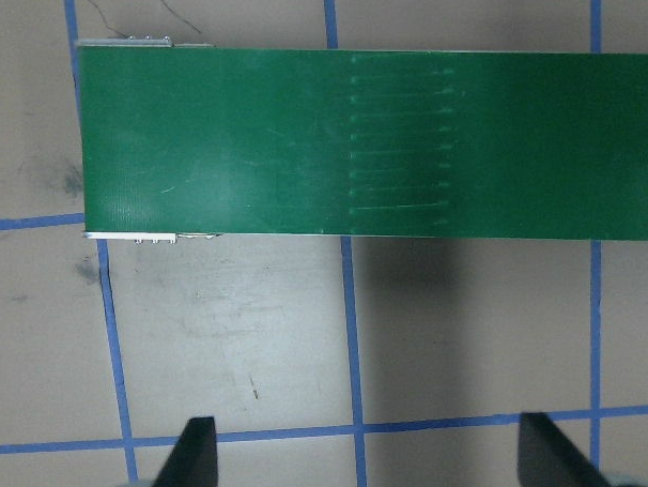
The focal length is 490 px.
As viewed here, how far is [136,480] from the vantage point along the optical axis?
52.1 cm

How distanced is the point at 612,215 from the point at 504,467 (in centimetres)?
27.9

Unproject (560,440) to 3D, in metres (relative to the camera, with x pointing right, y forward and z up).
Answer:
(0.061, 0.126, -0.050)

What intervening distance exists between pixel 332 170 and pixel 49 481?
1.466 feet

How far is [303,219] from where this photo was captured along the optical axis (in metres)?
0.410

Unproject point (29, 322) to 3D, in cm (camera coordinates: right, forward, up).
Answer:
(-29.9, 50.3, -8.0)

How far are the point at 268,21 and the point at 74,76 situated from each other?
193mm

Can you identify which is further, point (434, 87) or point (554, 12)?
point (554, 12)

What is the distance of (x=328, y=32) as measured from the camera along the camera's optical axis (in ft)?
1.515

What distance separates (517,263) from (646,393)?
0.625ft

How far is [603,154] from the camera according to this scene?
401 mm

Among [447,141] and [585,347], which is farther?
[585,347]

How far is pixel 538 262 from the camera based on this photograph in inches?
19.00

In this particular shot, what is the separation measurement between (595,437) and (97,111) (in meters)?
0.563

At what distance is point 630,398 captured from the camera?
497 millimetres

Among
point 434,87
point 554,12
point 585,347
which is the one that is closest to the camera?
point 434,87

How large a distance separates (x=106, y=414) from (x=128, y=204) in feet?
0.790

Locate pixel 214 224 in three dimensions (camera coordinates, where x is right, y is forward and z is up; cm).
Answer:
(-9.1, 41.2, 1.6)

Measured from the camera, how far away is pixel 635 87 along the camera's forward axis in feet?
1.299

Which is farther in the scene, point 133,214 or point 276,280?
point 276,280

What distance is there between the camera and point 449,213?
1.338 ft

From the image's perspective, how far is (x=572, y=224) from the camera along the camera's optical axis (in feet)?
1.333

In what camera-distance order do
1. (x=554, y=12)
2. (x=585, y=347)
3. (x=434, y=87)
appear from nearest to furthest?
(x=434, y=87)
(x=554, y=12)
(x=585, y=347)
